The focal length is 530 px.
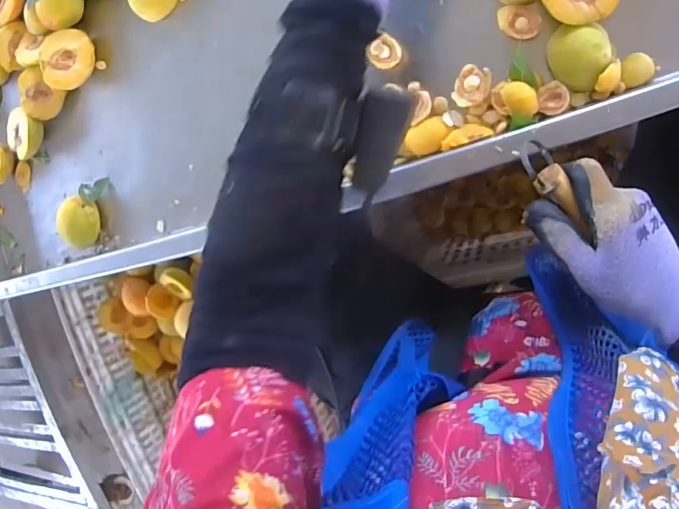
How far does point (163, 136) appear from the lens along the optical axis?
1.755ft

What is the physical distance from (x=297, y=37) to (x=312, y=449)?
0.835 feet

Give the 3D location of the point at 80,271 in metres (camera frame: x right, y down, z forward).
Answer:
(-0.295, 0.030, 0.561)

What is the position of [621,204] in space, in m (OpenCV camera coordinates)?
(0.183, -0.026, 0.312)

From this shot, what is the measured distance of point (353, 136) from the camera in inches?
13.21

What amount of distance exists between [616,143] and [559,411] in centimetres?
52.4

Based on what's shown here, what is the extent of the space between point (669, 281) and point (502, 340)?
18.0 centimetres

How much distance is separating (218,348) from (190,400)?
4.8cm

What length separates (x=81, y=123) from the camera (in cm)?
57.1

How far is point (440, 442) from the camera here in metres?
0.301

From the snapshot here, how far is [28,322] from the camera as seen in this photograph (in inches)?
44.81

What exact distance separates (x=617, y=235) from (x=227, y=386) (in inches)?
9.94

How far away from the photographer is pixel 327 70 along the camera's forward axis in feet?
1.022

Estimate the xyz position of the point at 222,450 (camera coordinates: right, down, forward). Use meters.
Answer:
(-0.060, 0.103, 0.258)

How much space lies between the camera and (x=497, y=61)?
45.3cm

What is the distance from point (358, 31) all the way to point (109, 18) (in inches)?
14.95

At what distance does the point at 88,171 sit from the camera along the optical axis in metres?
0.581

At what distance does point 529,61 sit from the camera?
408 mm
